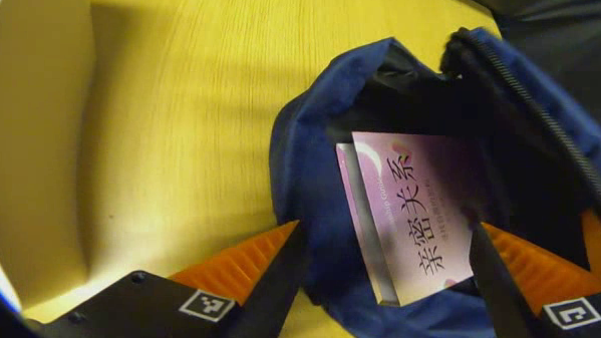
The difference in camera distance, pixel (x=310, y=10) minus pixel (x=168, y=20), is 69 millimetres.
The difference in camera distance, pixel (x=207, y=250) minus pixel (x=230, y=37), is -39 millimetres.
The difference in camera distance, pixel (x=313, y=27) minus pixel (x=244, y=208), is 64 millimetres.
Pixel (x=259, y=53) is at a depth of 281 millimetres.
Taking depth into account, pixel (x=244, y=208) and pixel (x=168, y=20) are 193 millimetres apart.
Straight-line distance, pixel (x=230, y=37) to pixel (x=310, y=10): 109 millimetres.
